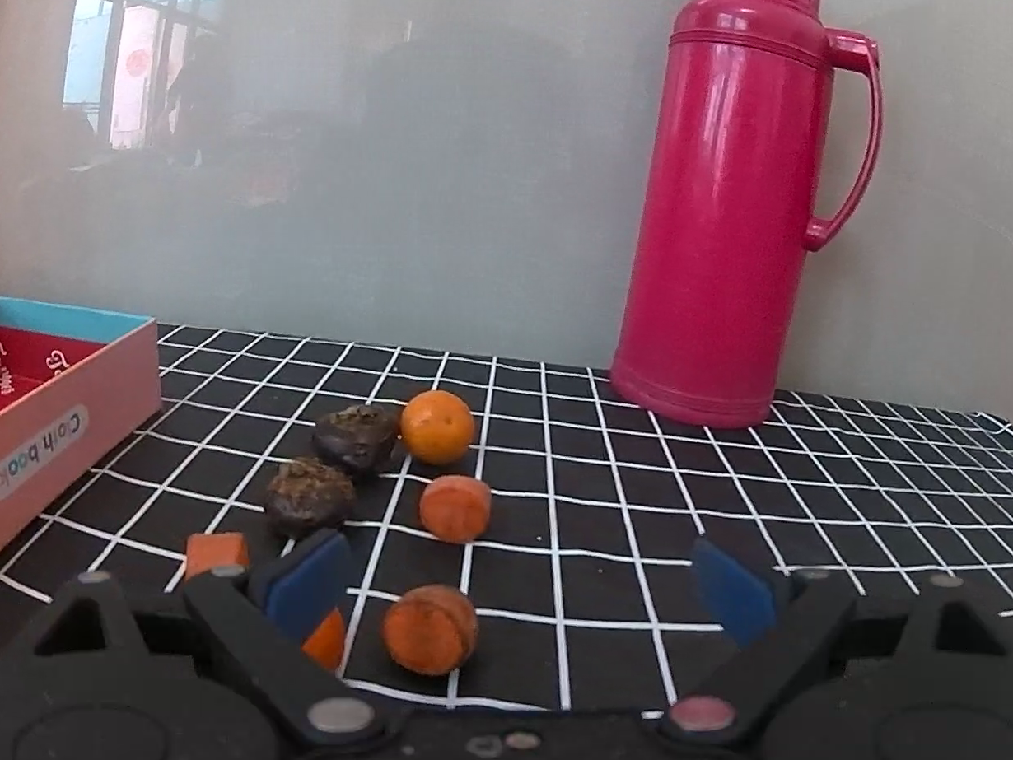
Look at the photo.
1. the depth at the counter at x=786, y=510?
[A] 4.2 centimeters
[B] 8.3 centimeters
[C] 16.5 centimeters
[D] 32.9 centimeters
[D] 32.9 centimeters
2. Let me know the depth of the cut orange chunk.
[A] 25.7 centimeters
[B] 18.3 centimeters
[A] 25.7 centimeters
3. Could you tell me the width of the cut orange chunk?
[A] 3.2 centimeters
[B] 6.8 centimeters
[A] 3.2 centimeters
